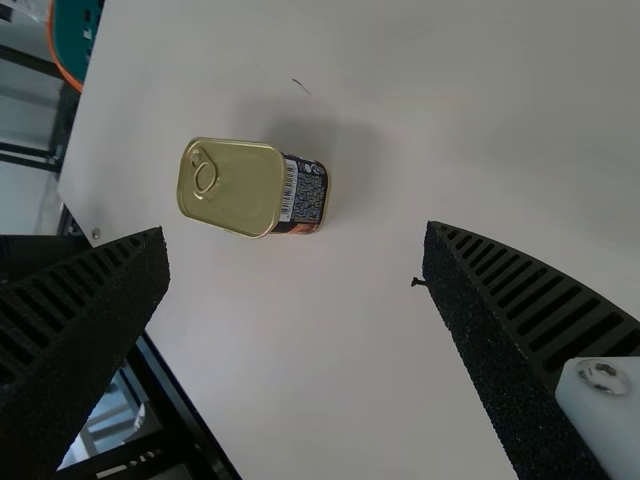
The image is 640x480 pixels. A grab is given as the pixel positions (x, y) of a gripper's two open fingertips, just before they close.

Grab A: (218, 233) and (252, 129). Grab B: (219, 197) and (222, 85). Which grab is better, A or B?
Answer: A

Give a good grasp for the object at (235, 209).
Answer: [[249, 244], [269, 133]]

